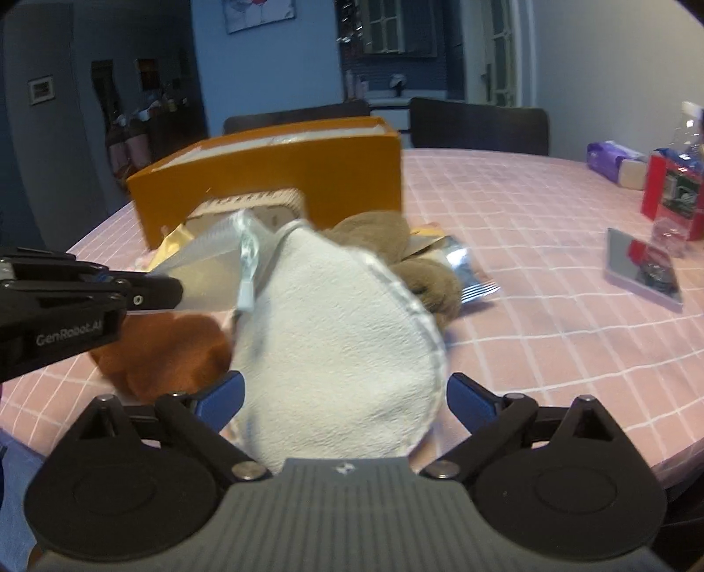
[request] Work out which of the point at column 490, row 112 and the point at column 624, row 205 is closer to the camera.
[reply] The point at column 624, row 205
[request] Between the point at column 107, row 142 and the point at column 275, row 295, which is at greater depth?
[reply] The point at column 107, row 142
[request] State how much farther from the camera the point at column 165, row 55 is than the point at column 272, row 272. In centimeters, please.
[reply] 227.2cm
[request] I'd like to know the distance between the point at column 107, row 142 and the point at column 624, row 205. In centimeters, please.
[reply] 320.9cm
[request] What distance separates the point at column 335, row 251 from the camera, in centimeters?
[reply] 18.3cm
[request] In the actual world, the point at column 165, row 55 is how far from the point at column 335, row 251, in centimeters?
[reply] 402.3cm
[request] Please determine how far apart the point at column 275, row 295 and the point at column 490, row 112 are. In centimeters, please.
[reply] 83.7cm
